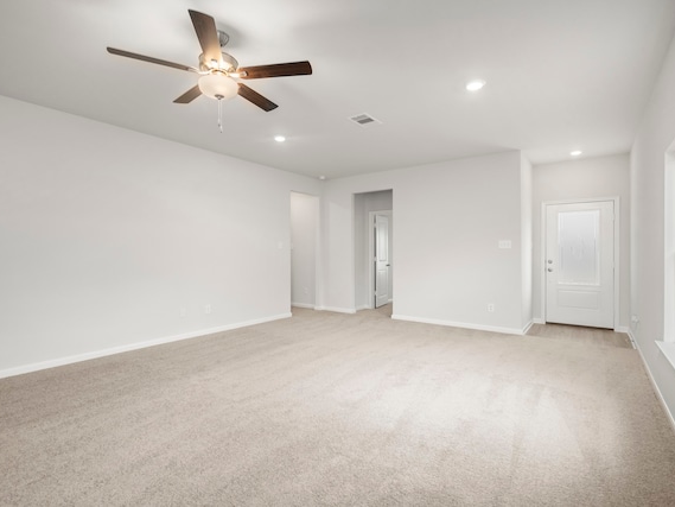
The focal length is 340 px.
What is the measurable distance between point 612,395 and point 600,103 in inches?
111

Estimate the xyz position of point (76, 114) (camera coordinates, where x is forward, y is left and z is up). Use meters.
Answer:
(3.78, 2.92, 1.55)

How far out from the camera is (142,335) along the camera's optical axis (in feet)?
14.3

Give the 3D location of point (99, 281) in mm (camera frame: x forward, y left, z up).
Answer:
(3961, 2793, -335)

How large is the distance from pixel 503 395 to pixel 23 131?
5267 mm

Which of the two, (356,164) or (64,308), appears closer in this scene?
(64,308)

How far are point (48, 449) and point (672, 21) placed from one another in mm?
4844

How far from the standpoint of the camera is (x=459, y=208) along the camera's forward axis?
565 cm

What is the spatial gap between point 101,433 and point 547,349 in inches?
186

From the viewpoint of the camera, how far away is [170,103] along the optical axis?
11.5 ft

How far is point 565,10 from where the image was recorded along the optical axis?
2154 mm

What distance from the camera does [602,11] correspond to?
85.3 inches

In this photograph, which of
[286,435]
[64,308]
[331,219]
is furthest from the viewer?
[331,219]

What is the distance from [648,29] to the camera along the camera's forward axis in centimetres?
235

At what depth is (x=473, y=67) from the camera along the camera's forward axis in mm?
2814

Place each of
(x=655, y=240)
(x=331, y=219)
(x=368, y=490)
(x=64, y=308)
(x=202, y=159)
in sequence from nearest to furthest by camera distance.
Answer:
(x=368, y=490)
(x=655, y=240)
(x=64, y=308)
(x=202, y=159)
(x=331, y=219)

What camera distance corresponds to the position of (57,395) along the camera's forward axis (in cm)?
289

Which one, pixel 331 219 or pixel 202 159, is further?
pixel 331 219

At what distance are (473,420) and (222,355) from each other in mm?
2801

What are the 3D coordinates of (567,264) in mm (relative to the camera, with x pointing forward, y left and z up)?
(5855, -3870, -182)

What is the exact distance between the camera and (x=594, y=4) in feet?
6.90

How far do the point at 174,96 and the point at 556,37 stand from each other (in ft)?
10.7

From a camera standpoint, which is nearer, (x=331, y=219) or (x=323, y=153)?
(x=323, y=153)
